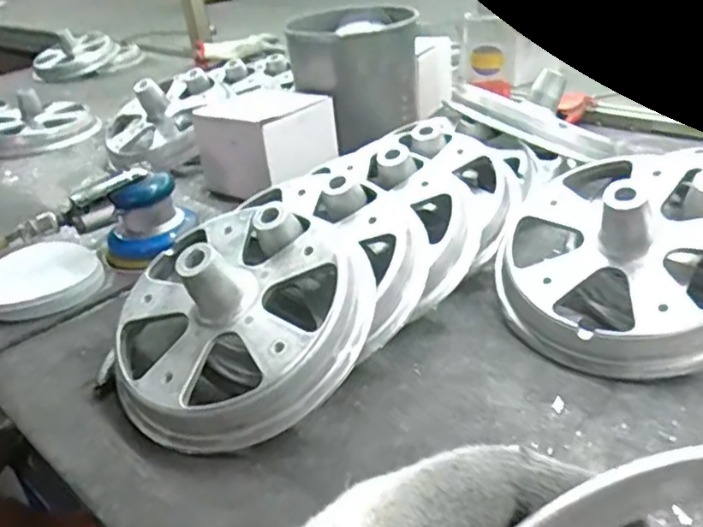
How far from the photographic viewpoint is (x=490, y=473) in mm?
197

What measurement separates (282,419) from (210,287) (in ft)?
0.356

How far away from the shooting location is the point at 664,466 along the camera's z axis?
17.1 cm

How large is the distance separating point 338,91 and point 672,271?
46.2cm

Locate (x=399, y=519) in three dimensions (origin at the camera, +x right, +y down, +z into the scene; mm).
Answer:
(13, 71, 179)

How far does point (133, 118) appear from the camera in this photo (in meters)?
0.963

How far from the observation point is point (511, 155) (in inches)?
26.18

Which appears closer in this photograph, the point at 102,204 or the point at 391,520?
the point at 391,520

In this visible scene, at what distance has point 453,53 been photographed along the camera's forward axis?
3.419ft

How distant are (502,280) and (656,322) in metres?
0.128

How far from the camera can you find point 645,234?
1.612ft

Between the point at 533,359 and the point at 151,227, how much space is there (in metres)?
0.410

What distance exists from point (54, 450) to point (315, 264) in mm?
237

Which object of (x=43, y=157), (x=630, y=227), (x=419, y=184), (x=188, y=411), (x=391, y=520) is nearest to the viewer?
(x=391, y=520)

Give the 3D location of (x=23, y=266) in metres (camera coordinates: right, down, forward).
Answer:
(-0.340, 0.003, 0.662)

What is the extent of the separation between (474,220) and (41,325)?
1.351ft

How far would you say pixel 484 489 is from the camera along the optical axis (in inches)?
7.58

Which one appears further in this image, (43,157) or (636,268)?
(43,157)

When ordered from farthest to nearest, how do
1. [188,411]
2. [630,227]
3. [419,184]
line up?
[419,184], [630,227], [188,411]

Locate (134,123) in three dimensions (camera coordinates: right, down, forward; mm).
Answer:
(-319, -205, 941)

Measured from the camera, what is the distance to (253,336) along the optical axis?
18.09 inches

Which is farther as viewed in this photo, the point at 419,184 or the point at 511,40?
the point at 511,40

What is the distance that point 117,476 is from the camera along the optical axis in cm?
44.2
